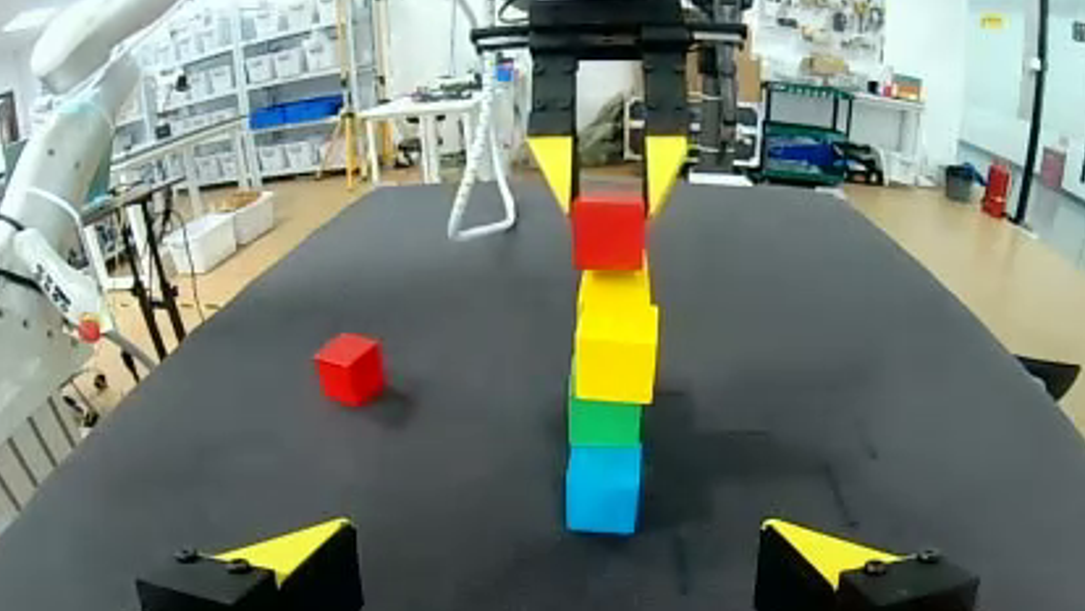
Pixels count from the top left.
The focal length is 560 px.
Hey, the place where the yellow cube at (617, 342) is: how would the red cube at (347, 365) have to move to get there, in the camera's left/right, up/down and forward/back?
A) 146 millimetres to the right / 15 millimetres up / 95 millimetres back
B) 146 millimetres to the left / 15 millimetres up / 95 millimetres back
A)
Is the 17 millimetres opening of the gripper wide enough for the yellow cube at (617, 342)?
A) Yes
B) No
B)
